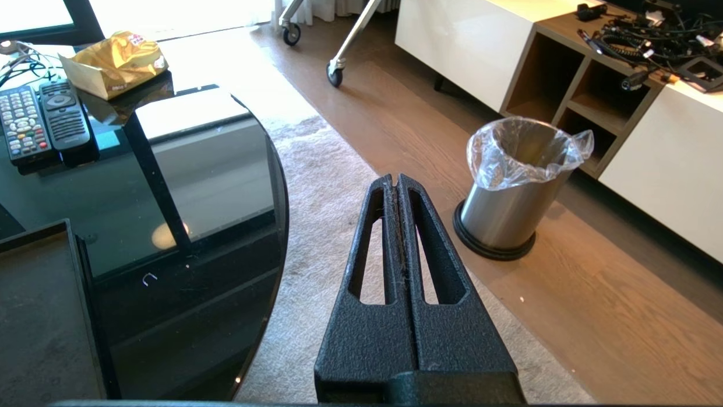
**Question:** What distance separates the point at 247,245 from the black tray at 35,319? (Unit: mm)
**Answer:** Around 191 millimetres, point to point.

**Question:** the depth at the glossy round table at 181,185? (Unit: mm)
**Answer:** 482 millimetres, roughly.

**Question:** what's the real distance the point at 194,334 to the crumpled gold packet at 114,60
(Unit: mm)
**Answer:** I'd say 514 millimetres.

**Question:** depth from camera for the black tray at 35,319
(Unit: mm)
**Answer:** 327 millimetres from the camera.

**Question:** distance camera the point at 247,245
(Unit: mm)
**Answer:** The point at 247,245 sits about 424 millimetres away.

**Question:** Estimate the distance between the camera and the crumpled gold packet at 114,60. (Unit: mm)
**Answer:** About 621 millimetres from the camera.

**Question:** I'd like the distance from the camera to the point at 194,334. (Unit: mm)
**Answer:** About 343 millimetres.

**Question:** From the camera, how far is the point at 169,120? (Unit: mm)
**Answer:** It's 576 millimetres away.

